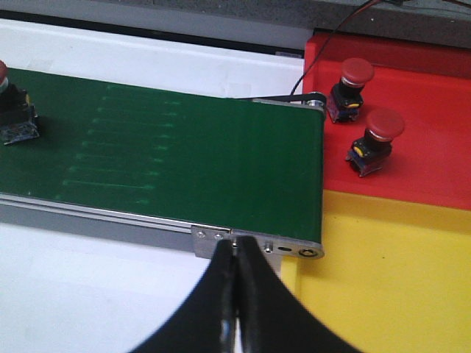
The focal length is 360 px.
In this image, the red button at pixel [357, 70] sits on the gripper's right.
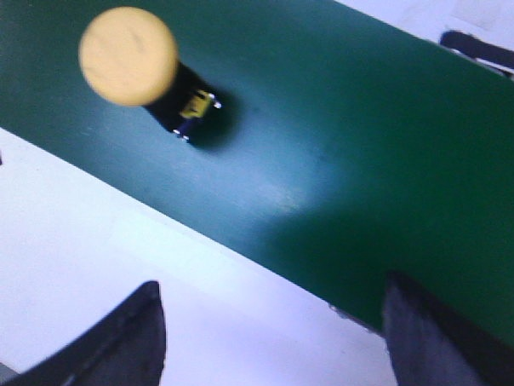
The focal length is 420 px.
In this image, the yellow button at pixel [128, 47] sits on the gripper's left.
